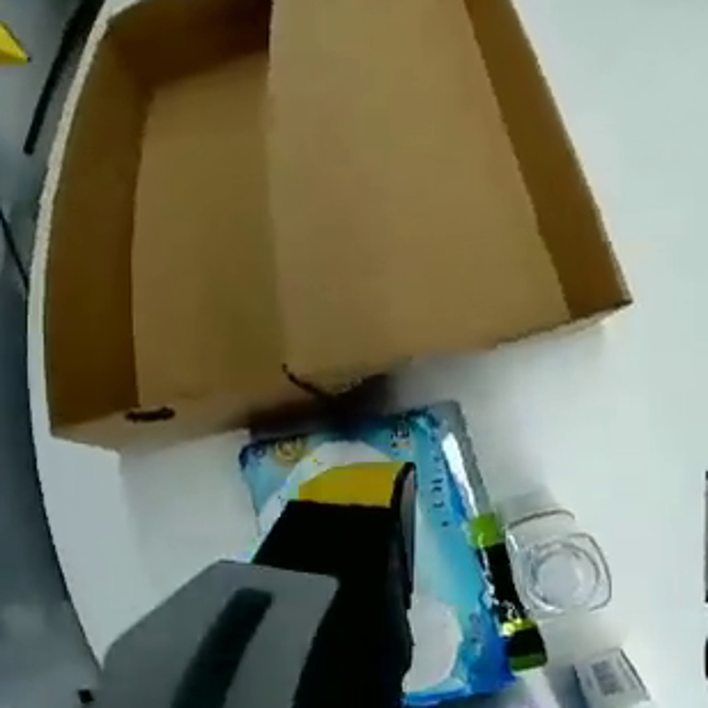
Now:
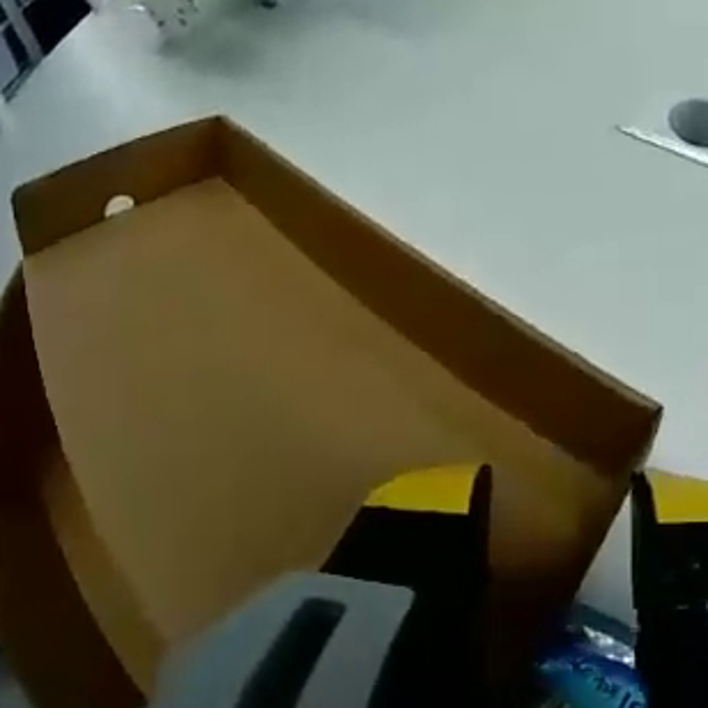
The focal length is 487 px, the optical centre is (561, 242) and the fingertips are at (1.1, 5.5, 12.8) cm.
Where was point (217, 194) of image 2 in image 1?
out of view
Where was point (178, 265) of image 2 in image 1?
[397, 32]
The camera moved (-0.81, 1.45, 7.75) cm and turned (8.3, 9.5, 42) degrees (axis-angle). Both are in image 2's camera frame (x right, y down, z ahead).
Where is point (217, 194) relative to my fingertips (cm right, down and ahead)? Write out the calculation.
Same point in image 1: out of view, so can't triangulate
Depth by eye ≈ 24.1 cm
Right of the camera ≈ -20.9 cm
Down from the camera ≈ -3.0 cm
Offset = (right, down, depth) − fingertips = (-20.9, -3.0, 24.1) − (1.1, 5.5, 12.8) = (-22.0, -8.5, 11.3) cm
Between the fingers? no
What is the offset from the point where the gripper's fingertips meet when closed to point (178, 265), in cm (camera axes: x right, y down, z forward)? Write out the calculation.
Same point in image 1: (397, 32)
Lens distortion: too large to triangulate
Depth by eye ≈ 19.1 cm
Right of the camera ≈ -19.5 cm
Down from the camera ≈ 1.1 cm
Offset = (right, down, depth) − fingertips = (-19.5, 1.1, 19.1) − (1.1, 5.5, 12.8) = (-20.6, -4.4, 6.3) cm
Between the fingers? no
